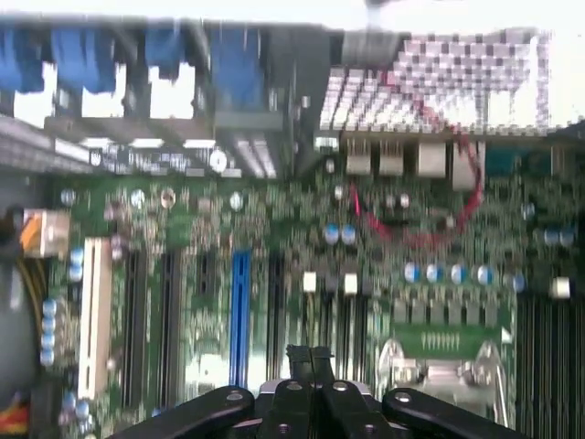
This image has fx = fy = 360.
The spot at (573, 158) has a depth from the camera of 7 in.
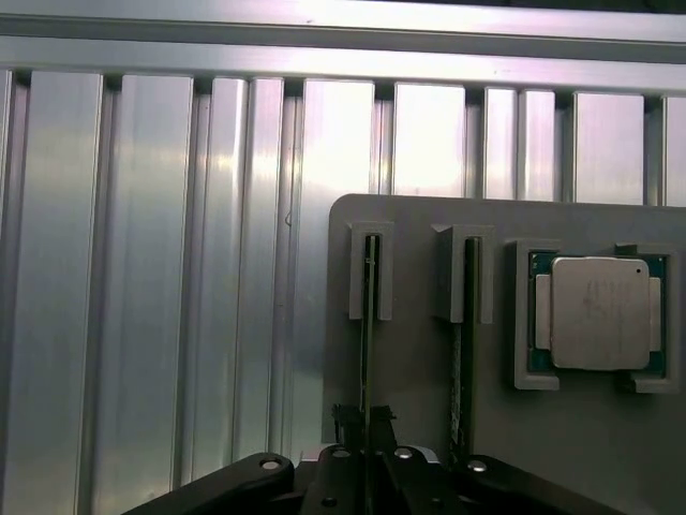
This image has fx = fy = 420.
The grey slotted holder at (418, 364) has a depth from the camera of 7 in.
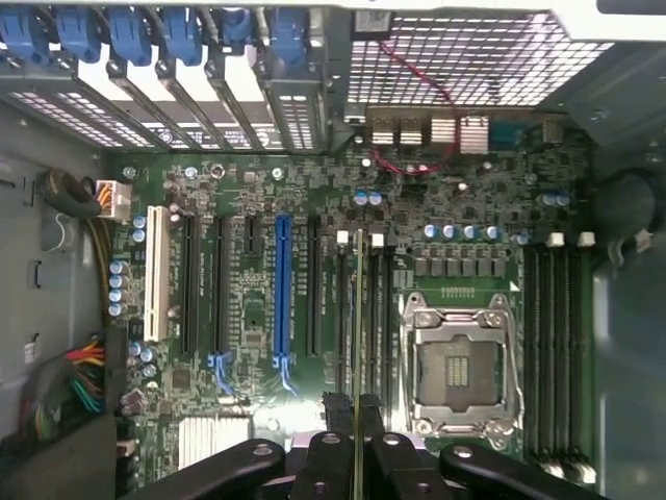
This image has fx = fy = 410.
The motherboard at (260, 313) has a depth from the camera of 11 in.
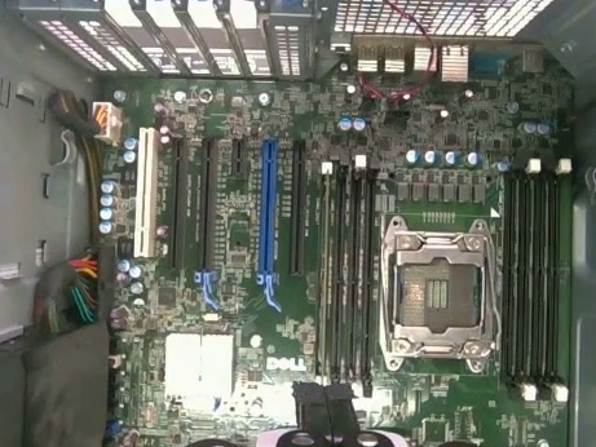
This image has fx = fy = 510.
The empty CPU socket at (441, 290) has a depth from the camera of 13 in.
